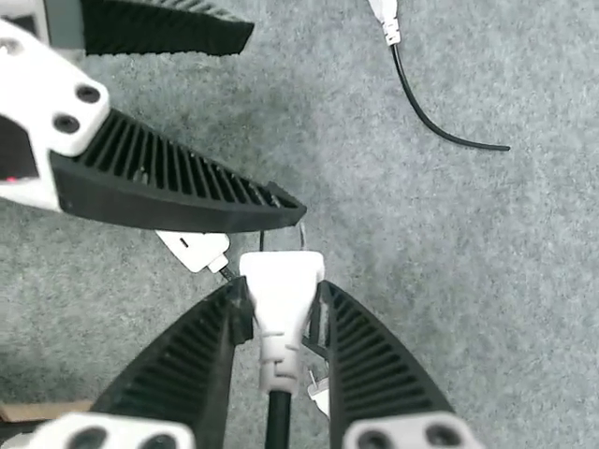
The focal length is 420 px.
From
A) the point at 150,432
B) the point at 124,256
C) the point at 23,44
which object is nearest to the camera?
the point at 150,432

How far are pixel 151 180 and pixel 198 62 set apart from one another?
19.2 cm

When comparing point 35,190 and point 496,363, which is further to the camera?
point 496,363

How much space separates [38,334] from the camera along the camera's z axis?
256mm

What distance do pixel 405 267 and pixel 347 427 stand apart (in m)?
0.24

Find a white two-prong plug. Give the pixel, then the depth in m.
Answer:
(280, 305), 0.126 m

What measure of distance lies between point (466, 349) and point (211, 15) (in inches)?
11.52

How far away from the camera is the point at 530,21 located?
322 mm

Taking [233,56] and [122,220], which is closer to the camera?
[122,220]

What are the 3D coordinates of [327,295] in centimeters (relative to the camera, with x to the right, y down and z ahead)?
(0.9, 2.2, 12.5)

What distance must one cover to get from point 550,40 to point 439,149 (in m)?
0.13

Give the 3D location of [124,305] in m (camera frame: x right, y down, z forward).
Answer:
(-0.106, 0.053, 0.266)

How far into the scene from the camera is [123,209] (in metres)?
0.10

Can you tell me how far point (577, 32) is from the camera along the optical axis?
332 millimetres

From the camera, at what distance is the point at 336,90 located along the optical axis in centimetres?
29.0

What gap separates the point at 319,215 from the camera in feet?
0.96

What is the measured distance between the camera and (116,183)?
0.312 feet

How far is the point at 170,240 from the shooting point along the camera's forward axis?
25.7 centimetres
